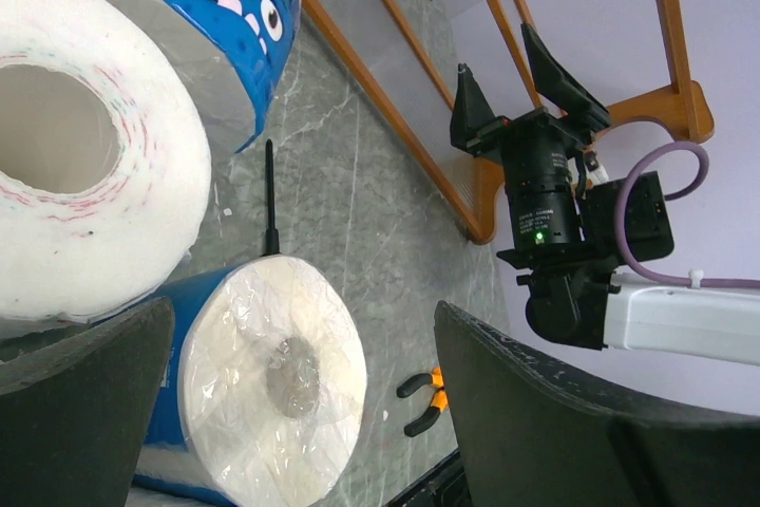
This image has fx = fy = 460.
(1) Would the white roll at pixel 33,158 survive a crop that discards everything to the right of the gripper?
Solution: yes
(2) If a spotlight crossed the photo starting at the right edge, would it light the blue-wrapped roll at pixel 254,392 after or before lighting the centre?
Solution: after
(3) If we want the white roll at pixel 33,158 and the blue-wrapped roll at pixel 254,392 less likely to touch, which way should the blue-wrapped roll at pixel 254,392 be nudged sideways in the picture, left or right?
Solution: right
